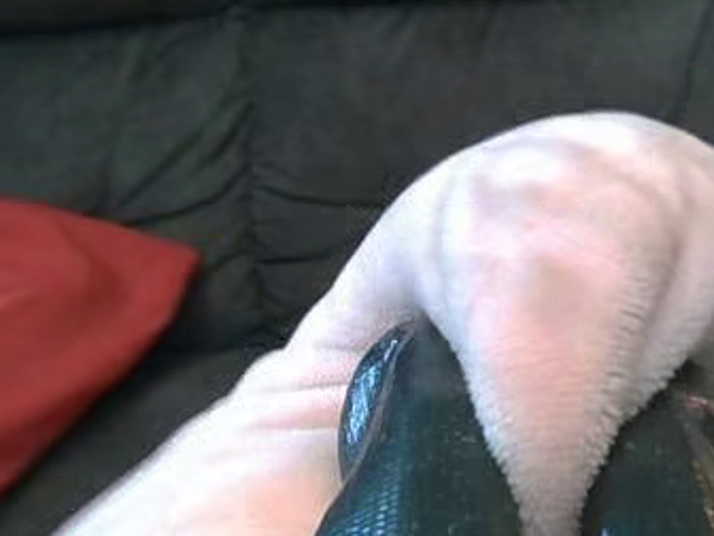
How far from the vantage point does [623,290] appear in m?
0.07

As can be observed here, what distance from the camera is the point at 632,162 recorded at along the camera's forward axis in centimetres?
8.2

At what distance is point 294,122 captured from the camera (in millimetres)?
822

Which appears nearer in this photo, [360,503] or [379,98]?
[360,503]

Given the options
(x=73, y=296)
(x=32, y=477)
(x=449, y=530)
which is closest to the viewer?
(x=449, y=530)

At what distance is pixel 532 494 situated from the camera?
6.1 centimetres

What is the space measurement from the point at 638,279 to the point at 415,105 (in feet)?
2.36

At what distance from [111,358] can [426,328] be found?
72.3 cm

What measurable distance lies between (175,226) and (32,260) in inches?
5.16

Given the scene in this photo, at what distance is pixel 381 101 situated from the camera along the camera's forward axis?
0.78m

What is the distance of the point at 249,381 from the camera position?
5.11 inches

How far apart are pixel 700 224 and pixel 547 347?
24mm

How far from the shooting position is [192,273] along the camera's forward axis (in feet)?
2.81

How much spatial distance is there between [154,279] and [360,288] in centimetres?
74.2

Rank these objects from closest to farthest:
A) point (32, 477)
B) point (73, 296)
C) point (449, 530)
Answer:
point (449, 530)
point (32, 477)
point (73, 296)

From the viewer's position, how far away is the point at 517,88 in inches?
29.11

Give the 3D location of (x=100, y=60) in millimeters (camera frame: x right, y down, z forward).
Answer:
(-246, -202, 873)

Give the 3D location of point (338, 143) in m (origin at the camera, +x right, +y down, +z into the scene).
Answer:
(-0.015, -0.116, 0.805)

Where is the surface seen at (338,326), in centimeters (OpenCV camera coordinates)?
(-0.2, 0.8, 12.2)

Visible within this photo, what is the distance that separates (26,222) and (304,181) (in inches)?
10.44

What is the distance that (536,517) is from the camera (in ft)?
0.20

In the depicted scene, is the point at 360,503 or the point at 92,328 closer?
the point at 360,503

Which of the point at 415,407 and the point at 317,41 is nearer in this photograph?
the point at 415,407
